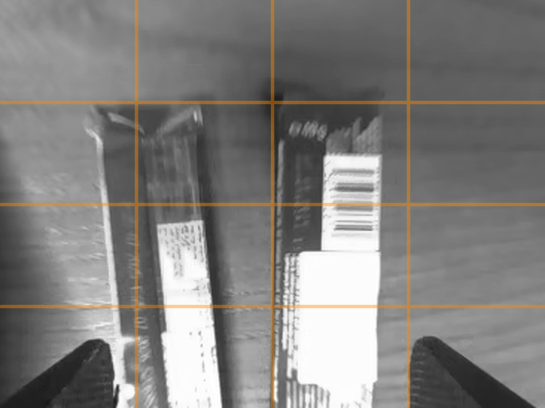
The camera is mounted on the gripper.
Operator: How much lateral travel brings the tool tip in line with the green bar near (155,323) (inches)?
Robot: Left: 1.3 inches.
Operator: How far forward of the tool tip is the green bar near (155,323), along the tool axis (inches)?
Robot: 2.1 inches.
